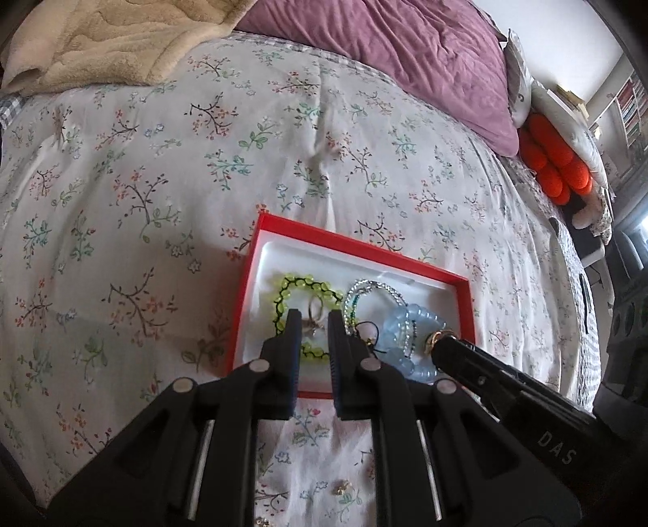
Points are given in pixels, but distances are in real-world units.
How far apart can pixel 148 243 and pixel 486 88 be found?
30.19 inches

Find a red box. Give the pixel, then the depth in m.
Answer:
[265, 227], 0.142 m

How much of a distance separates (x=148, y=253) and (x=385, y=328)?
6.70 inches

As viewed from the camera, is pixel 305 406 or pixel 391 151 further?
pixel 391 151

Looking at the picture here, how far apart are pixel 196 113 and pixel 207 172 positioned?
0.278 feet

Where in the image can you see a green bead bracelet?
(283, 290)

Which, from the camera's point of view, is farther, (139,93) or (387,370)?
(139,93)

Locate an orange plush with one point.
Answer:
(555,162)

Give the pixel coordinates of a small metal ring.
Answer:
(314, 318)

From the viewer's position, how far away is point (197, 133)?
21.2cm

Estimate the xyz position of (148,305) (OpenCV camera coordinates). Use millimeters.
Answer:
(-107, 32, 134)

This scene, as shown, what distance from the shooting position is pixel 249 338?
0.120m

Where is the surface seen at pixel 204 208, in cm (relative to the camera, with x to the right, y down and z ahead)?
(-8.4, -3.6, 17.6)

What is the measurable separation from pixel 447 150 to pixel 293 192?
10.46 inches

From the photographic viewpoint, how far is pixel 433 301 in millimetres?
180

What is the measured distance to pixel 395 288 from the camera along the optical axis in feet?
0.562

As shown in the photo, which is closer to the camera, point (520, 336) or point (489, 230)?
point (520, 336)

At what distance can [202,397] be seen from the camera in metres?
0.064

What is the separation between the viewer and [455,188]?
12.28 inches

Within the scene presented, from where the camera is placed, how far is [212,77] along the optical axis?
8.40 inches

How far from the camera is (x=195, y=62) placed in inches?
8.32
